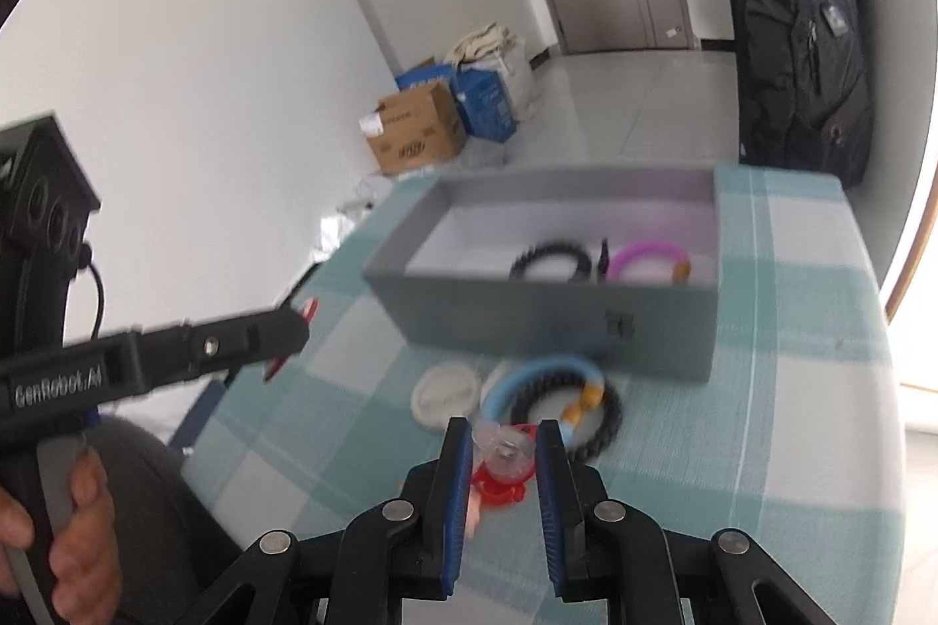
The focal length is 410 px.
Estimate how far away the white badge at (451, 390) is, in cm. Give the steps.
Actual size ≈ 4.3 cm
Edge pixels: (411, 412), (480, 375)
Size in the image = sqrt((480 - 411)^2 + (412 - 375)^2) = 78 px
Depth = focal length * actual size / size in the image = 410 * 4.3 / 78 = 22.6 cm
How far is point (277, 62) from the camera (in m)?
0.837
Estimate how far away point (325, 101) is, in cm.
101.6
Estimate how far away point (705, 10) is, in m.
1.540
